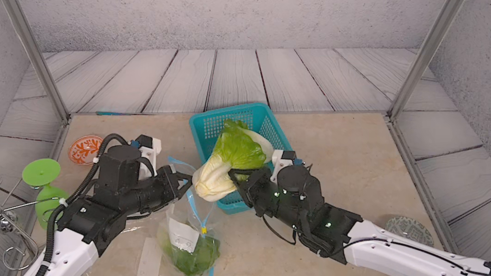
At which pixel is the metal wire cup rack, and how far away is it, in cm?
(0, 210), 64.6 cm
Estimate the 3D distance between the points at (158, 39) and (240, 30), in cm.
24.7
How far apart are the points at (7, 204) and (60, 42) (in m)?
0.58
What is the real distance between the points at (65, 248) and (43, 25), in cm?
77.0
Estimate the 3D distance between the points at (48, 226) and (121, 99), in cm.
77.0
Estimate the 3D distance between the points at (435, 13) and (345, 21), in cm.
24.7
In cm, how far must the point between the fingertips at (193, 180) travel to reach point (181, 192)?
6.0
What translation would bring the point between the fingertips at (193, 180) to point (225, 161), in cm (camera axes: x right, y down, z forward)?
7.0, -3.8, 1.8
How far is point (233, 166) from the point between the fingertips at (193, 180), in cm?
9.6
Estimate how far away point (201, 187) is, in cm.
71.1
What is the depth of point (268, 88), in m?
1.20
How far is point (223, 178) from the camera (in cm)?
73.4
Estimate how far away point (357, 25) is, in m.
1.02
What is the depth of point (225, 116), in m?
1.12
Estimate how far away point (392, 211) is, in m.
0.99
